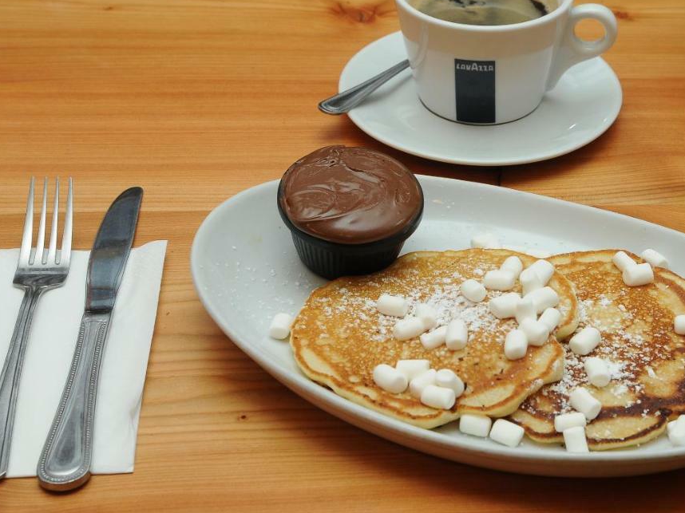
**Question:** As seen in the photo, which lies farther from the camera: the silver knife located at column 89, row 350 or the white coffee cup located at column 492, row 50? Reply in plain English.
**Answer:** From the camera's viewpoint, the farther of the silver knife located at column 89, row 350 and the white coffee cup located at column 492, row 50 is the white coffee cup.

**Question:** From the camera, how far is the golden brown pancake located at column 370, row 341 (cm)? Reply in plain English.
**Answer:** The golden brown pancake located at column 370, row 341 has a depth from the camera of 60.9 cm.

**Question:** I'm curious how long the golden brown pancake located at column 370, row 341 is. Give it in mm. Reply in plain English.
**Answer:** The physical length of the golden brown pancake located at column 370, row 341 comes to roughly 125 mm.

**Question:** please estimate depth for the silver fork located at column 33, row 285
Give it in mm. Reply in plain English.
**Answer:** The silver fork located at column 33, row 285 lies at roughly 650 mm from the camera.

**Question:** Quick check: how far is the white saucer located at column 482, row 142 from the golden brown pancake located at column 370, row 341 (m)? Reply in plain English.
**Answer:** Straight-line distance, the white saucer located at column 482, row 142 to the golden brown pancake located at column 370, row 341: 0.180 m.

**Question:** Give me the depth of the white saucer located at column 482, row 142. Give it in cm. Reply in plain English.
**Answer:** Seen from the camera, the white saucer located at column 482, row 142 lies at a depth of 74.9 cm.

